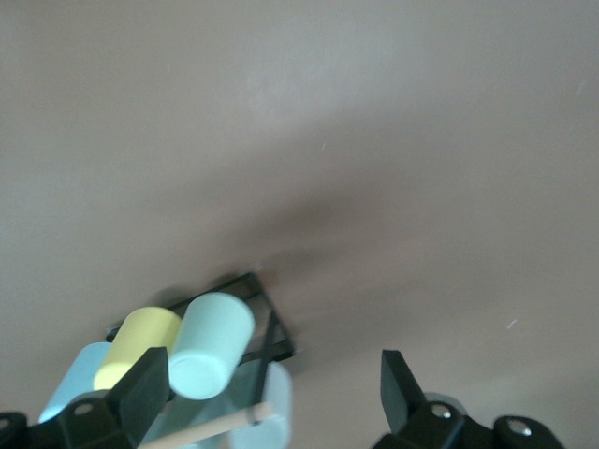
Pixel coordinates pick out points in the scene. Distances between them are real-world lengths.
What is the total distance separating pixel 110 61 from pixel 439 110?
1.209 ft

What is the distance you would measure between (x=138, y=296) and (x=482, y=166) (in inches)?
18.31

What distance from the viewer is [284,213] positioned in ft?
1.458

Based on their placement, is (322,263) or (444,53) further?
(322,263)

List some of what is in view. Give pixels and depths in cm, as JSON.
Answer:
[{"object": "mint cup", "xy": [211, 346], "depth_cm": 33.2}]

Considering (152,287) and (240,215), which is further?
(152,287)

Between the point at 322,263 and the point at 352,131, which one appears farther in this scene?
the point at 322,263

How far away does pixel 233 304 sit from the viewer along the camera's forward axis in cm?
38.2

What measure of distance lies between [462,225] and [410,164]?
0.104 meters

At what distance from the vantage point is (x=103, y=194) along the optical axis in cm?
44.2

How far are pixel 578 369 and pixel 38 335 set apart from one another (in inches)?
29.96

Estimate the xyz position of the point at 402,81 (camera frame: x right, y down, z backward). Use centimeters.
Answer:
(11.1, -15.8, -39.6)

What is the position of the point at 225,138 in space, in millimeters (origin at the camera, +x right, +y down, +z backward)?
(-89, -101, -418)

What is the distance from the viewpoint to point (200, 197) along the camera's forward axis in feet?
1.446

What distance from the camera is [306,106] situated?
40.6cm

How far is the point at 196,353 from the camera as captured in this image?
1.061 ft

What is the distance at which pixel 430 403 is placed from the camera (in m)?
0.109

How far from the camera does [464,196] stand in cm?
43.3
